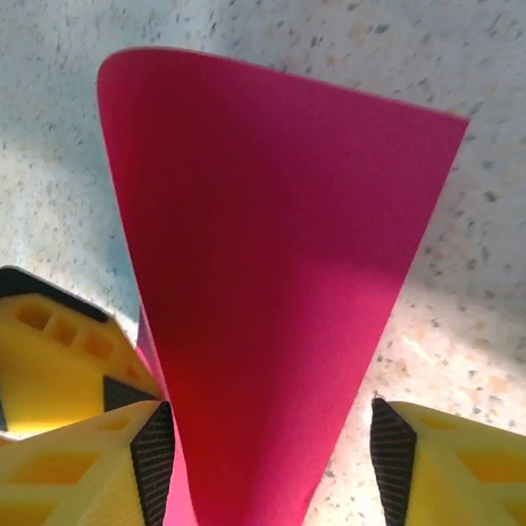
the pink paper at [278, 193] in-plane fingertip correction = Right 2 mm, up 31 mm.
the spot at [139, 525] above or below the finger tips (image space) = Below.
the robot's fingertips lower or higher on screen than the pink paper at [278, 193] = Lower.
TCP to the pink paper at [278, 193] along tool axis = 60 mm.
